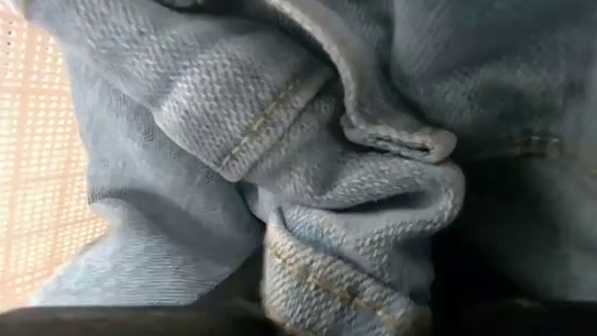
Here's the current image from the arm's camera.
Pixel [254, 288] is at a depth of six centimetres.
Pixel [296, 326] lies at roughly six centimetres from the camera.
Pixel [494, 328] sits five centimetres from the camera.
